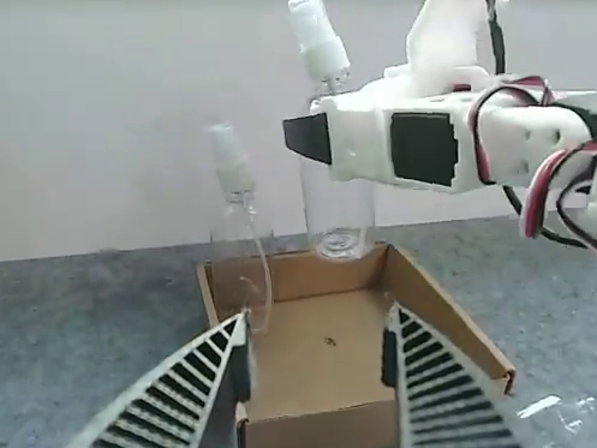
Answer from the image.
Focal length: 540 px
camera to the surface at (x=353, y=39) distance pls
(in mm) 463
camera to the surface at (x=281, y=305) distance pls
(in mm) 402
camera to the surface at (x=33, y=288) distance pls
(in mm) 418
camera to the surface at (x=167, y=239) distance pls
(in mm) 489
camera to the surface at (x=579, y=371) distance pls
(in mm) 352
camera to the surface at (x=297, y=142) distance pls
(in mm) 270
